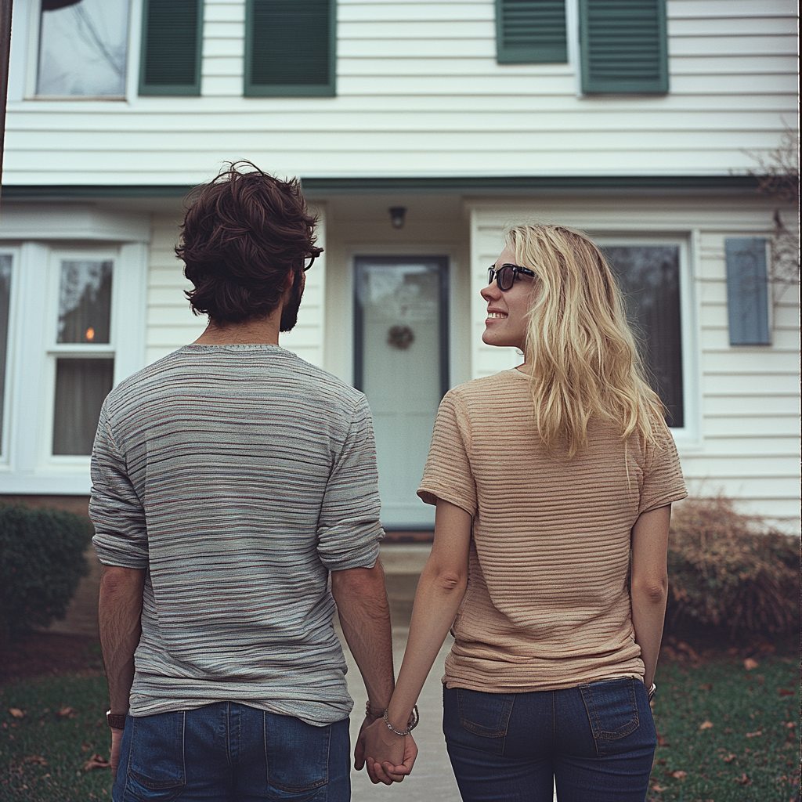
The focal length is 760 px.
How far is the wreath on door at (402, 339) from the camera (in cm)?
738.7
